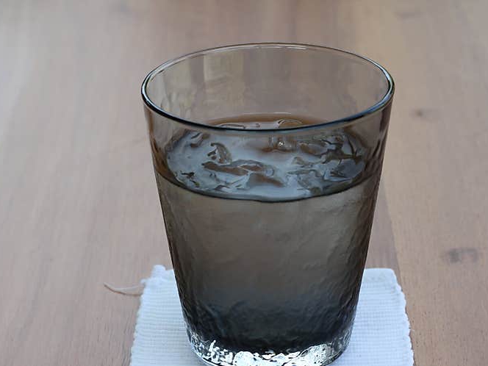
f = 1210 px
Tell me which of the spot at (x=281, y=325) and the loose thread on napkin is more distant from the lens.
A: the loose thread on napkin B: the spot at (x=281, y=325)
A: the loose thread on napkin
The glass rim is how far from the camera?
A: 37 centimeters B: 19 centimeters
A: 37 centimeters
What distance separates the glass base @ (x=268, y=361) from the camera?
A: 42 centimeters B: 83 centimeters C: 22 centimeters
A: 42 centimeters
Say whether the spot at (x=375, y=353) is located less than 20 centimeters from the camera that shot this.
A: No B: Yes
A: No
